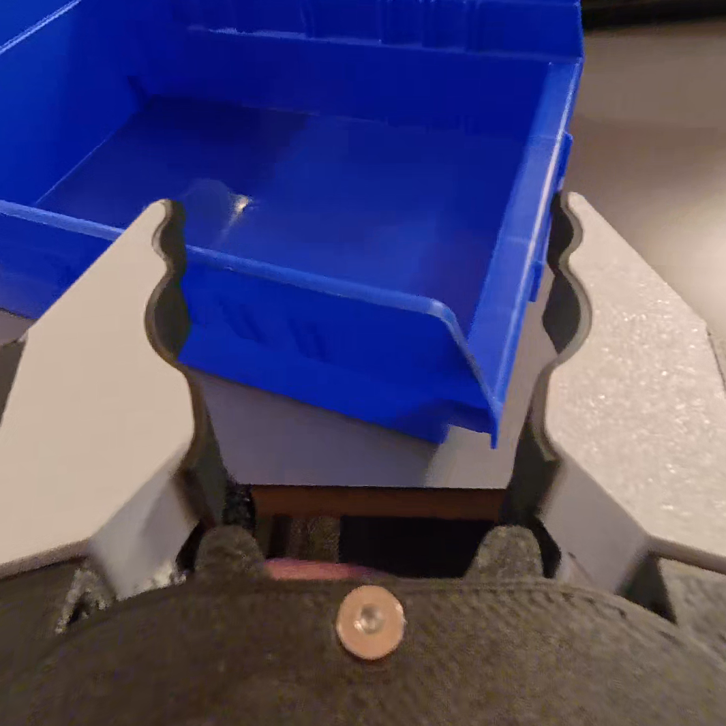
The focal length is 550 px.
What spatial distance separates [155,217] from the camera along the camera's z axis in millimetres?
114

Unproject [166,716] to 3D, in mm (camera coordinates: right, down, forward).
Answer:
(-16, 27, 52)

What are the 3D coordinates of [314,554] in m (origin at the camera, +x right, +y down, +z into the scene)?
(-0.020, 0.074, 0.251)

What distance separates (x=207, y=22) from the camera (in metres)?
0.295

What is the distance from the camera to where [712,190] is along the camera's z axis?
0.261 metres

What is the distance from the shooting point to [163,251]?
0.365 ft

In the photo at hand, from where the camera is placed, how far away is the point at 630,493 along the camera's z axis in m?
0.069

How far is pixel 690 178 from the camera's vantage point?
0.267m

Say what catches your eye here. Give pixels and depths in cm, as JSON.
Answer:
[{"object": "empty blue bin", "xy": [281, 164], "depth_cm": 29.8}]

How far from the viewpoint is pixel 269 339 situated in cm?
16.9

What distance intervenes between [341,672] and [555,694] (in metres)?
0.018

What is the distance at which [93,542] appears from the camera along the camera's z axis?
66mm
